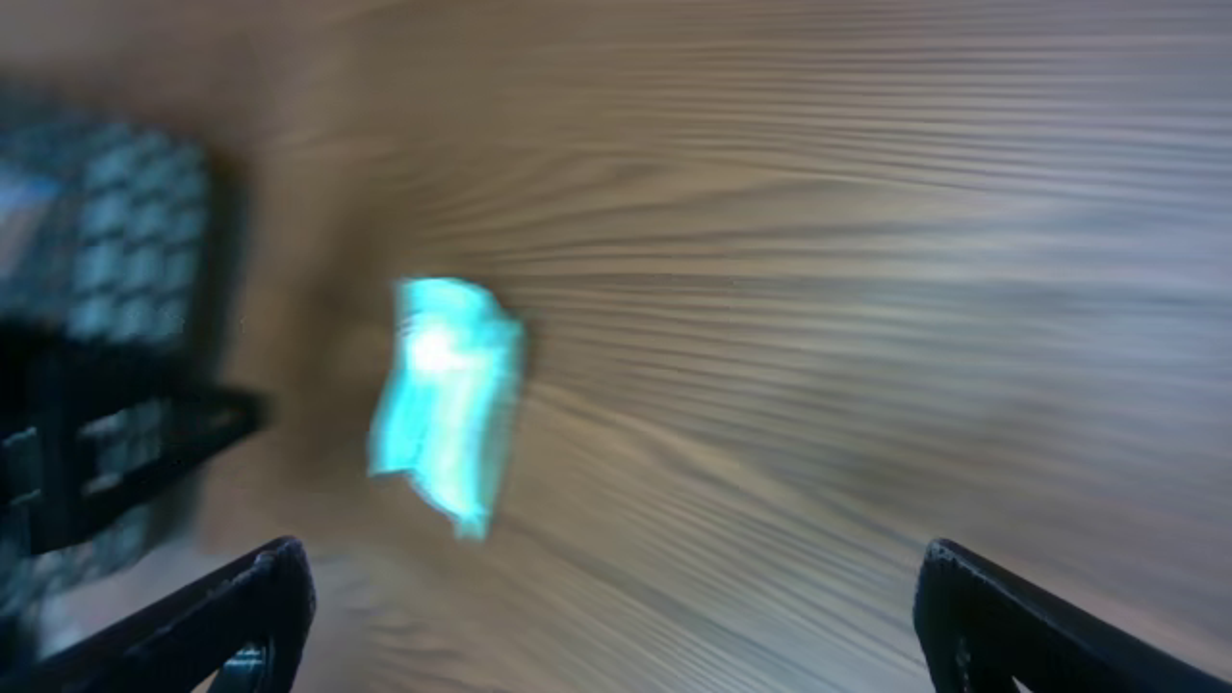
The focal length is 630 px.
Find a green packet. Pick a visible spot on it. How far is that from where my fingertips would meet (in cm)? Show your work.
Where the fingertips would meet: pixel (609, 573), depth ≈ 9.5 cm
Green packet: pixel (443, 424), depth ≈ 32.1 cm
Ahead = object depth - fingertip depth = 32.1 - 9.5 = 22.6 cm
Right of the fingertips ≈ -8.6 cm
Down from the fingertips ≈ 0.7 cm
Straight-line distance = √(ahead² + right² + down²) = √(22.6² + (-8.6)² + 0.7²) = 24.2 cm
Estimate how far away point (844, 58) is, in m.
0.25
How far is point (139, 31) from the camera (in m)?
0.62
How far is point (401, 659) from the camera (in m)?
0.38
